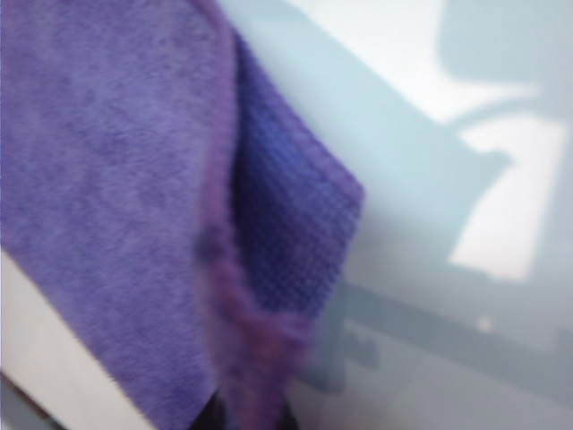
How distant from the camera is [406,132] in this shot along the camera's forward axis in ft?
0.34

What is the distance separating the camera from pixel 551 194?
8.9 centimetres

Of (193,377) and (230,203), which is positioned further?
(193,377)

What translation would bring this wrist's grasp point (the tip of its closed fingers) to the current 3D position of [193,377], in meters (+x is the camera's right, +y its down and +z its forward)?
(-0.026, 0.021, 0.049)

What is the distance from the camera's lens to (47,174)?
0.553 ft

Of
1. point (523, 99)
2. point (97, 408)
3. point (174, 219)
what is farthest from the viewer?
point (97, 408)

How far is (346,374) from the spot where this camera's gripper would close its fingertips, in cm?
4.1

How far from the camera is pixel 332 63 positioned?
10.7cm

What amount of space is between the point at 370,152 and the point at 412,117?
14 mm

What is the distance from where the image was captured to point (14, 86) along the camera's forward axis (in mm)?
165

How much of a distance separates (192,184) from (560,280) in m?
0.10

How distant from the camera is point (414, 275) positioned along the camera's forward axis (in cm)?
10.9

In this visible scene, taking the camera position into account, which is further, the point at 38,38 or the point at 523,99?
the point at 38,38

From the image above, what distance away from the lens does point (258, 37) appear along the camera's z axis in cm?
11.5

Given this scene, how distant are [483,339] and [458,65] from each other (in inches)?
2.61

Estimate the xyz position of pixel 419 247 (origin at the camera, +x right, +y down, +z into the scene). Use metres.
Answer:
(0.034, 0.009, 0.107)

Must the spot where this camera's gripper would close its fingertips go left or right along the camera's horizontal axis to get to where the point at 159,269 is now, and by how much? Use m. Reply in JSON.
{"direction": "left", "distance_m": 0.039}

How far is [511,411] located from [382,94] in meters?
0.09

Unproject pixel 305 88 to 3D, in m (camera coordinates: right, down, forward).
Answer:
(0.004, -0.035, 0.112)

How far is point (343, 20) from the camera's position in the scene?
0.340 ft

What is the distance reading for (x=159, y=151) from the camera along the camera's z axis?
0.454ft

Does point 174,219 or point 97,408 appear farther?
point 97,408

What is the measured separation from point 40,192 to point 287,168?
122 mm

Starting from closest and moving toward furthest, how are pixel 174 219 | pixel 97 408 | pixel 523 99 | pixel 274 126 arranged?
pixel 523 99
pixel 274 126
pixel 174 219
pixel 97 408

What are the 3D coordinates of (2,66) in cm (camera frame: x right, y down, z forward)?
(-11.7, -6.0, 16.5)

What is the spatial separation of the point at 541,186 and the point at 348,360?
7.1 centimetres

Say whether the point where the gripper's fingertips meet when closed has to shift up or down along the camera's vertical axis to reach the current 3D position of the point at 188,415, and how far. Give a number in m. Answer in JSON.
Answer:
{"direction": "down", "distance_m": 0.034}
